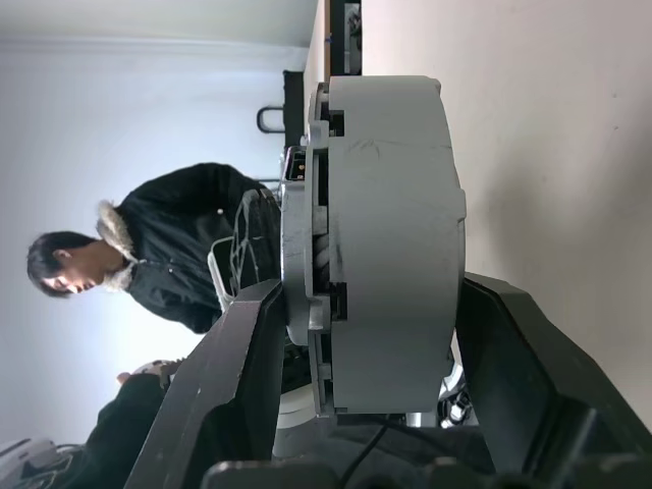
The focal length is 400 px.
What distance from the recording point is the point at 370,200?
8.2 centimetres

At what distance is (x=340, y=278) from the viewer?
0.08 m

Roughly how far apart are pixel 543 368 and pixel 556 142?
141 mm

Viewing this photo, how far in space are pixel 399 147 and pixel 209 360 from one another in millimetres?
58

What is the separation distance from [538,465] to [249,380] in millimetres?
50

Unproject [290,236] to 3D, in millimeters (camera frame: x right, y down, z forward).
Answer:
(-7, -2, 87)

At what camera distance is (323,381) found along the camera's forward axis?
0.10 m

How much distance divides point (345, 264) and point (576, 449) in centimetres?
4.9

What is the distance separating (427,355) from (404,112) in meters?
0.06

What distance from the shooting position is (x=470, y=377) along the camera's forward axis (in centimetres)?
8.9

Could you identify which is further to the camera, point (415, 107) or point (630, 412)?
point (415, 107)

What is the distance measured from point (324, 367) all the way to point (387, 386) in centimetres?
1.5

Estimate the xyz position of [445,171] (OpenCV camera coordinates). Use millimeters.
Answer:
(26, -15, 85)

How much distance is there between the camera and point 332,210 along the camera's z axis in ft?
0.27

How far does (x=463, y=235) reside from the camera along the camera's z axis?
81 millimetres

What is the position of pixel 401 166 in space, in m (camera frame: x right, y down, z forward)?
(0.017, -0.017, 0.085)

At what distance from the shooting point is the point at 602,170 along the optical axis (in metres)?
0.15

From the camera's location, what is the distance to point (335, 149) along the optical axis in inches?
3.44

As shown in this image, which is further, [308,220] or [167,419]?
[308,220]

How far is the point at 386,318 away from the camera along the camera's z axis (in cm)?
8.3

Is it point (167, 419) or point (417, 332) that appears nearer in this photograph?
point (167, 419)
